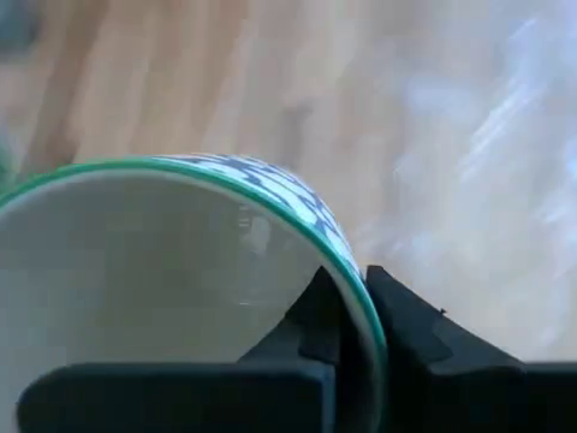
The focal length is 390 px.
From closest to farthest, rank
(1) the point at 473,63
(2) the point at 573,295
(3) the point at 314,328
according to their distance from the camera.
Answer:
(3) the point at 314,328
(2) the point at 573,295
(1) the point at 473,63

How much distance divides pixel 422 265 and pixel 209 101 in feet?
0.763

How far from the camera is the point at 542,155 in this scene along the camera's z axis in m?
0.307

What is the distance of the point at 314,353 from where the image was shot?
60 mm

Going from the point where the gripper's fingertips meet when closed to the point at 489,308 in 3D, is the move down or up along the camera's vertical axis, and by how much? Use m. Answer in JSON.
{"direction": "down", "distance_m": 0.049}

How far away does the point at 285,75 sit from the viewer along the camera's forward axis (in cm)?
35.7

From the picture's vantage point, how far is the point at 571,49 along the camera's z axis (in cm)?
33.2

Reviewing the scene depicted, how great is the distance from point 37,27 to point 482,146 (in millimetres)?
435

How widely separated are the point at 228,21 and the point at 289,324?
37.8 cm

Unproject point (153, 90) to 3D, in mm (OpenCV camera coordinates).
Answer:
(-123, -115, 367)

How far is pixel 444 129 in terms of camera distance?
324 mm

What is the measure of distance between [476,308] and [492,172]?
112mm

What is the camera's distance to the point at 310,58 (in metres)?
0.360

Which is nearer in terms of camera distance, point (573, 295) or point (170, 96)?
point (573, 295)

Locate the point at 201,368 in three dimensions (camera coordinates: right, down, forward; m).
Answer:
(-0.008, 0.014, 0.035)

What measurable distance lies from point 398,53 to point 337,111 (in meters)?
0.082

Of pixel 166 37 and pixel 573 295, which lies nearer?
pixel 573 295

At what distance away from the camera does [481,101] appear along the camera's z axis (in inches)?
12.90

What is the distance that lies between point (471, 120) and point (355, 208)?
5.07 inches

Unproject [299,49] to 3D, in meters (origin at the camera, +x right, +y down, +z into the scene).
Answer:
(0.011, -0.155, 0.364)

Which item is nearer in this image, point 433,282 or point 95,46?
point 433,282

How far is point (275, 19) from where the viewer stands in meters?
0.376

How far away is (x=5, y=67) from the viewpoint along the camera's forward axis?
1.267 feet

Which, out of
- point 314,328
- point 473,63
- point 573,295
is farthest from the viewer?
point 473,63

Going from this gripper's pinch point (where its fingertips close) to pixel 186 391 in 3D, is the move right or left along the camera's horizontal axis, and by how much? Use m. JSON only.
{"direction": "left", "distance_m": 0.028}

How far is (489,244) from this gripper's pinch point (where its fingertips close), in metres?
0.231

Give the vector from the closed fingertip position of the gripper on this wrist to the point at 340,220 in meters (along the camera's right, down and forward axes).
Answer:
(0.024, -0.017, 0.204)
